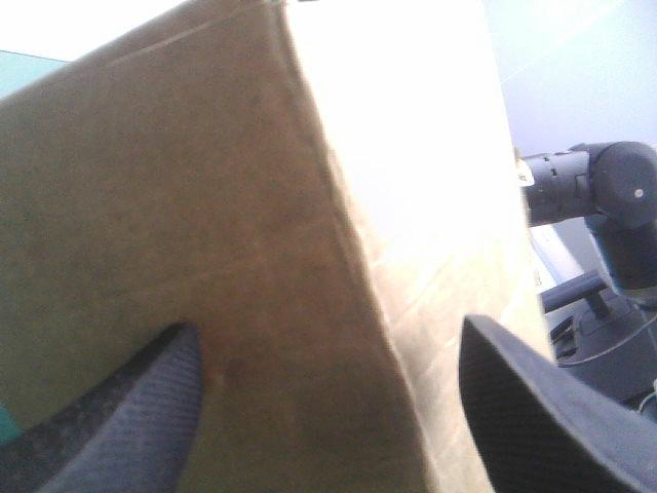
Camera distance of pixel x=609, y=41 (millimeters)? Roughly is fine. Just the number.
1102

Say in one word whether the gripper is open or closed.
Open

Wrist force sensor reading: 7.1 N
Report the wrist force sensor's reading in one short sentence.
The wrist force sensor reads 7.1 N.

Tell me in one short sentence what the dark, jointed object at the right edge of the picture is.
It looks like part of a robot arm.

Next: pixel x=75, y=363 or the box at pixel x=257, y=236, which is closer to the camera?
box at pixel x=257, y=236

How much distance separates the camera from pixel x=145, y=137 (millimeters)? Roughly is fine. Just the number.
109

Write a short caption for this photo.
Close-up of a brown cardboard box

